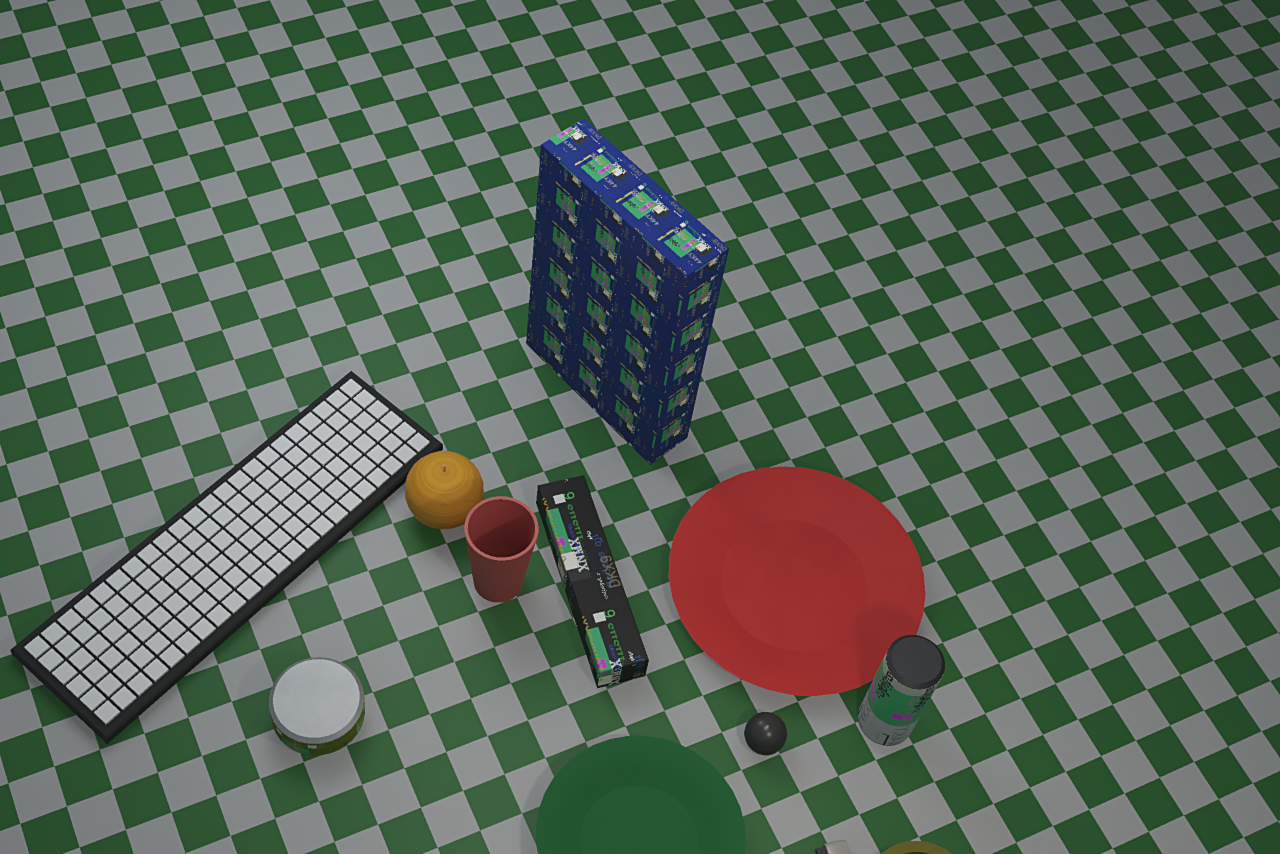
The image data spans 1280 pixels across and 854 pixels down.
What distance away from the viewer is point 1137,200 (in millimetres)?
2077

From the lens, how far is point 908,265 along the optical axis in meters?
1.989

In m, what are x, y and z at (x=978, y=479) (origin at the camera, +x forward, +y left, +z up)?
(1.839, -0.352, -0.055)

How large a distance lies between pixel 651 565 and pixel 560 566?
9.3 cm

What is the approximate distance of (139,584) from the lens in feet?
5.461

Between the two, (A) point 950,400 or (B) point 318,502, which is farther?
(A) point 950,400

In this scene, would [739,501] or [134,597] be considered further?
[739,501]

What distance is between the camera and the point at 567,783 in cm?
159.3

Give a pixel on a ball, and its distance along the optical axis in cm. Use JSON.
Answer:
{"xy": [765, 733], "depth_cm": 161.7}

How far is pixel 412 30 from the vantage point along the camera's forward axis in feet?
6.936

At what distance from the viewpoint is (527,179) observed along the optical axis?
78.88 inches

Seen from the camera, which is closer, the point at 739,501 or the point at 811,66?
the point at 739,501

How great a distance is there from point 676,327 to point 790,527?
281mm

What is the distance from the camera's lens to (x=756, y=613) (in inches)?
67.83

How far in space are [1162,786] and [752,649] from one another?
406 millimetres

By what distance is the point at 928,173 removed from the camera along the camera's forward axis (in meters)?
2.069

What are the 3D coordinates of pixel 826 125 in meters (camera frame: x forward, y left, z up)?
(2.095, -0.221, 0.357)

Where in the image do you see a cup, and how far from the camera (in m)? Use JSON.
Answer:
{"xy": [500, 538], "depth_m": 1.700}

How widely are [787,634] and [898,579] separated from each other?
0.128 meters
